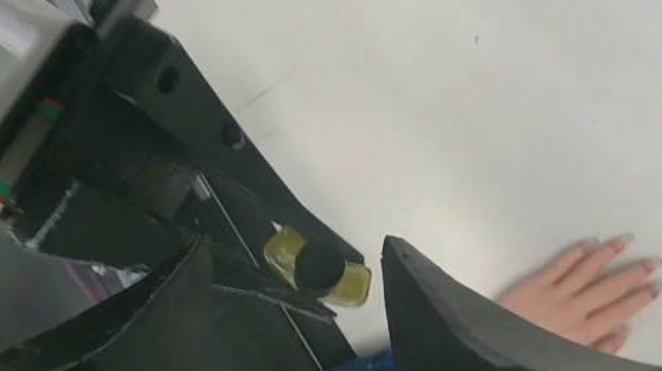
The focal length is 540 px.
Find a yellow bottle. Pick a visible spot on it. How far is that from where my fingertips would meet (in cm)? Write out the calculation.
Where the fingertips would meet: at (295, 246), depth ≈ 14.9 cm
Yellow bottle: at (313, 266), depth ≈ 19.4 cm
Ahead = object depth − fingertip depth = 19.4 − 14.9 = 4.5 cm
Right of the fingertips ≈ 0.6 cm
Down from the fingertips ≈ 1.3 cm
Straight-line distance = √(ahead² + right² + down²) = √(4.5² + 0.6² + 1.3²) = 4.7 cm
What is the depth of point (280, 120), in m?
0.562
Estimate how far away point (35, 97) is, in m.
0.143
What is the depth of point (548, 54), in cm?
51.9
